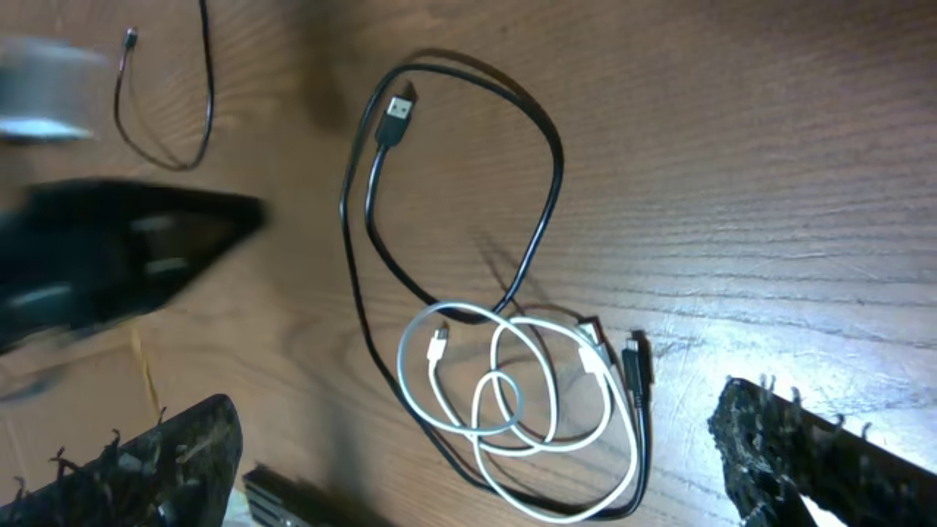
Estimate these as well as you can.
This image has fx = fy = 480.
Tell me which way, left or right, the TCP should go for the plug at column 397, row 117. left
If the hand keeps moving straight where it points, how far until the fingertips are level with the plug at column 397, row 117? Write numbers in words. twenty-three centimetres
In the gripper's frame of reference, is the plug at column 397, row 117 up or down from the jaws' axis, and how much? Write numbers in words. three centimetres up
